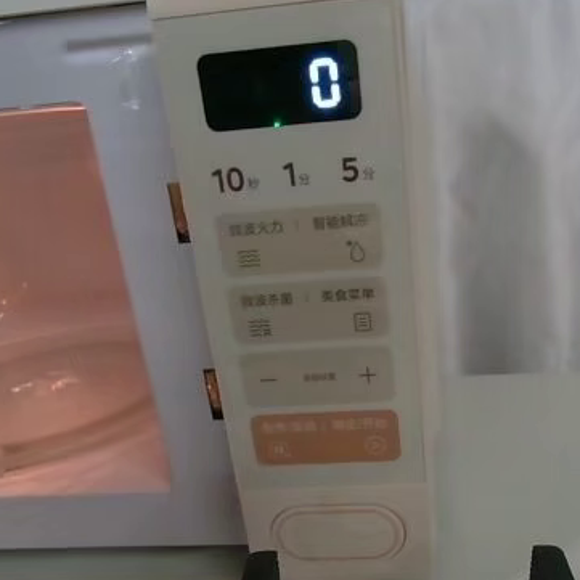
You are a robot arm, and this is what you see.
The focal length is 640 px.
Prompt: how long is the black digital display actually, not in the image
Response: Roughly 2.0 in

